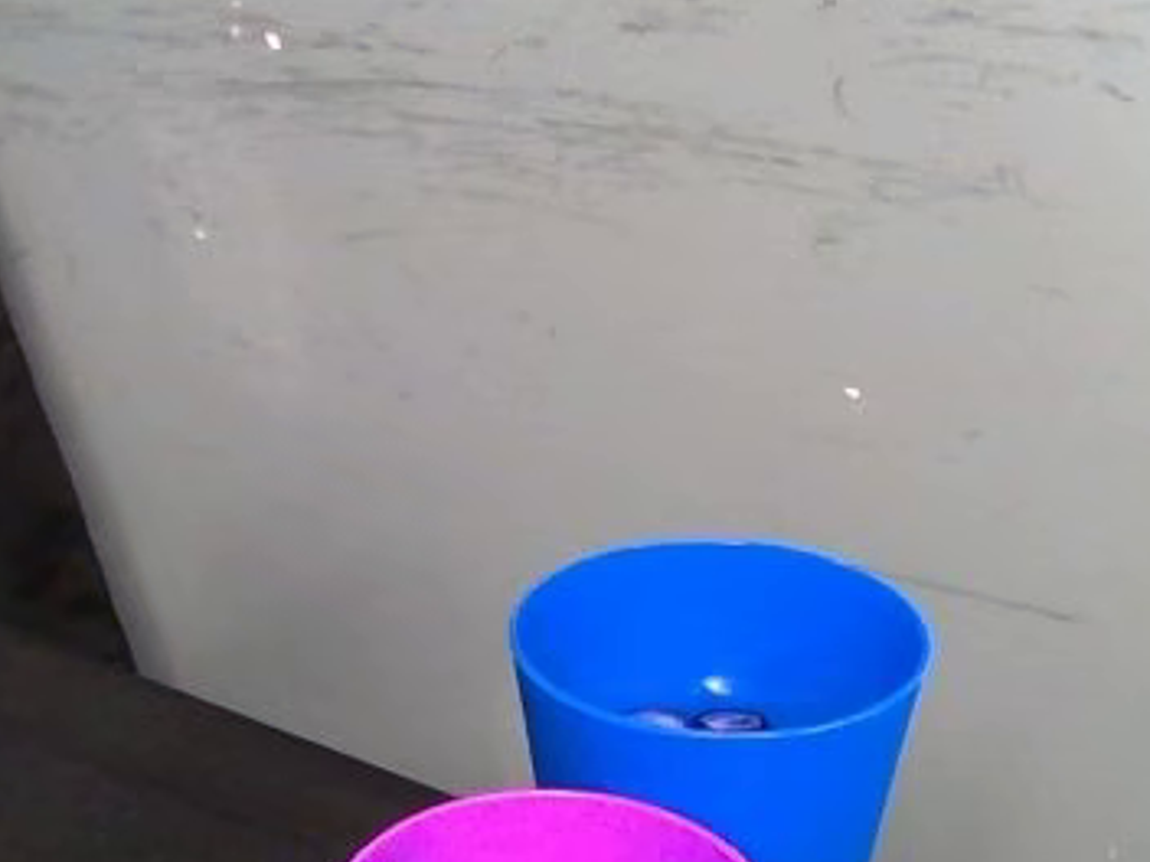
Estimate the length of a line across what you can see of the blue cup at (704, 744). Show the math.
Real size ≈ 6.1 cm
Opposite edges: (522, 692), (886, 796)
Size in the image = √((886 - 522)² + (796 - 692)²) = 379 px
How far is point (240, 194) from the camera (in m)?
0.74
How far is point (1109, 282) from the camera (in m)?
0.49
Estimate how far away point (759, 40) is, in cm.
52.3
